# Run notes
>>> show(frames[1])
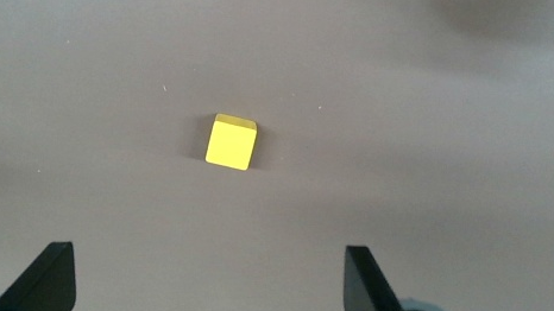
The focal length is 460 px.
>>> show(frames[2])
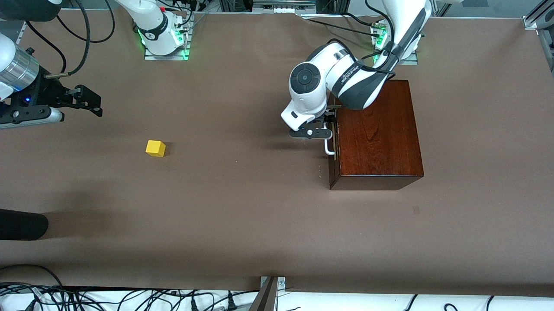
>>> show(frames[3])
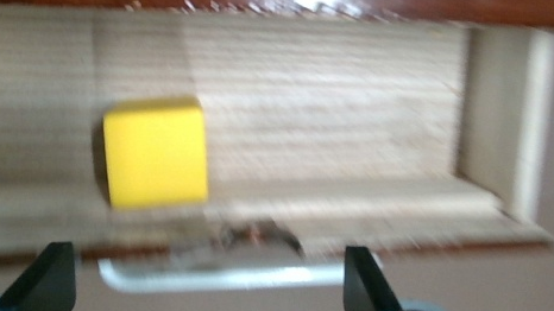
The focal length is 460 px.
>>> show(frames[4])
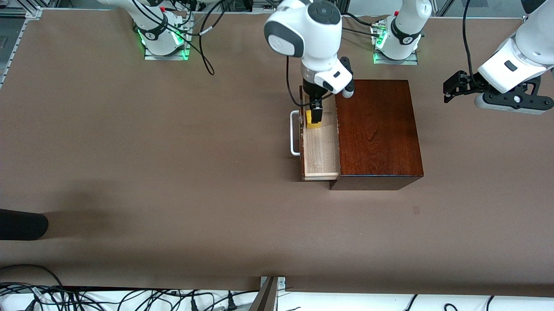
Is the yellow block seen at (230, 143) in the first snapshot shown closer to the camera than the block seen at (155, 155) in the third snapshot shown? No.
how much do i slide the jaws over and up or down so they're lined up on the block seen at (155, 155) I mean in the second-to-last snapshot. 3.4cm to the left, then 1.8cm up.
